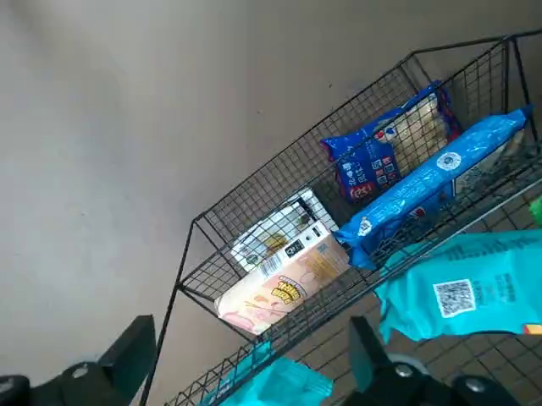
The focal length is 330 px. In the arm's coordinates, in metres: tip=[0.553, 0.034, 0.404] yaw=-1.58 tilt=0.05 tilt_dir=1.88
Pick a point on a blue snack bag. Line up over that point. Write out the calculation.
Blue snack bag: at (486, 135)
Where the gripper would land: (278, 210)
Gap right in the picture ≈ 0.213 m
Gap up in the picture ≈ 0.098 m
Picture right, in the arm's axes = (cos(yaw), sin(yaw)) = (cos(-1.58), sin(-1.58)) = (-0.009, -1.000)
Picture up, in the arm's axes = (-sin(yaw), cos(yaw)) = (1.000, -0.009)
Move = gap right * picture right + gap up * picture up = 0.213 * (-0.009, -1.000) + 0.098 * (1.000, -0.009) = (0.096, -0.214) m
Target = tip + move = (0.553, 0.034) + (0.096, -0.214) = (0.649, -0.180) m
Length of the move = sqrt(0.096^2 + (-0.214)^2) = 0.235 m
Lined up before the move (within 0.02 m)? 0.235 >= 0.02, so no
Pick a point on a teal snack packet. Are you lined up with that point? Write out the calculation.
Teal snack packet: at (478, 282)
Where the gripper would land: (278, 210)
Gap right in the picture ≈ 0.101 m
Gap up in the picture ≈ 0.020 m (as if seen from straight overhead; perspective puts the point's pixel below the landing spot)
Picture right, in the arm's axes = (cos(yaw), sin(yaw)) = (cos(-1.58), sin(-1.58)) = (-0.009, -1.000)
Picture up, in the arm's axes = (-sin(yaw), cos(yaw)) = (1.000, -0.009)
Move = gap right * picture right + gap up * picture up = 0.101 * (-0.009, -1.000) + 0.020 * (1.000, -0.009) = (0.019, -0.101) m
Target = tip + move = (0.553, 0.034) + (0.019, -0.101) = (0.572, -0.067) m
Length of the move = sqrt(0.019^2 + (-0.101)^2) = 0.103 m
Lined up (within 0.02 m)? 0.103 >= 0.02, so no
